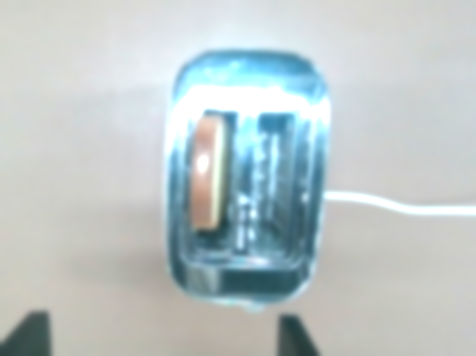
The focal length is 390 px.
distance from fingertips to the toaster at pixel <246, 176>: 22.8 cm
